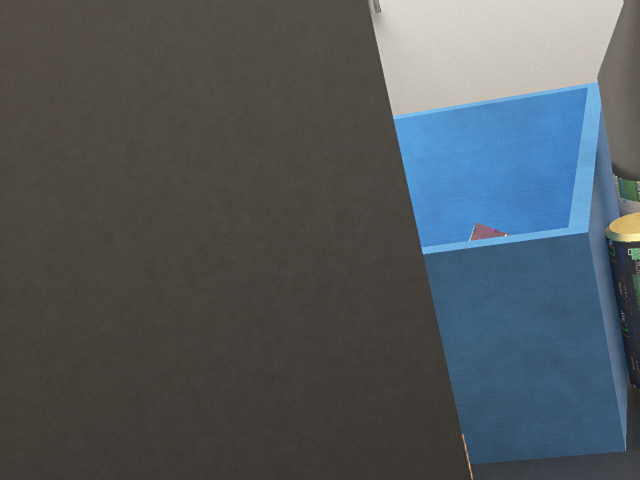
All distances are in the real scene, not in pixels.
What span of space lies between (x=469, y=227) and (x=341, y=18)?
773 mm

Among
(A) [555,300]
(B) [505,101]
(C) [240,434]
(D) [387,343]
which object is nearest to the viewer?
(C) [240,434]

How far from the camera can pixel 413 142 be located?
51.15 inches

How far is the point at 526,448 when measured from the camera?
958 millimetres

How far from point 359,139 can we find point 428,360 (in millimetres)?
115

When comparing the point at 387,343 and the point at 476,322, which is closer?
the point at 387,343

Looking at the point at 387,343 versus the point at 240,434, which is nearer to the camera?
the point at 240,434

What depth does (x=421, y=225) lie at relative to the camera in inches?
52.35

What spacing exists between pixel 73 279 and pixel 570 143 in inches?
33.35

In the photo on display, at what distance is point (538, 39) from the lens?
2281 mm

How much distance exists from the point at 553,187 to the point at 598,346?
390 millimetres

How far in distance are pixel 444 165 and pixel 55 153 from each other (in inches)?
33.40

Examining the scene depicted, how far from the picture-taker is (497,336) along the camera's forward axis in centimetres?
93.1

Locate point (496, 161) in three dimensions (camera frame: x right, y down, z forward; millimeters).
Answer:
(173, -77, 1287)

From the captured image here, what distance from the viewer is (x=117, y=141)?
0.499 meters

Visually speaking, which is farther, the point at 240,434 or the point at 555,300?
the point at 555,300

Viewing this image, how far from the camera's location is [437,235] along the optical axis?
1330mm

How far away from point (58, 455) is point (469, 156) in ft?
2.781

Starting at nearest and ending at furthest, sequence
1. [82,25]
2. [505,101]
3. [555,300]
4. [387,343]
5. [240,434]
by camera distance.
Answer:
1. [82,25]
2. [240,434]
3. [387,343]
4. [555,300]
5. [505,101]

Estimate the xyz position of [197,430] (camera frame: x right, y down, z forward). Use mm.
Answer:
(-50, 78, 538)

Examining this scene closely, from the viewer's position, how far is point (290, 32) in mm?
547

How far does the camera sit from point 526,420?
3.117ft

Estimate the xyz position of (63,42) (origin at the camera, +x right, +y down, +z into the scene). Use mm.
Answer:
(-94, -72, 480)
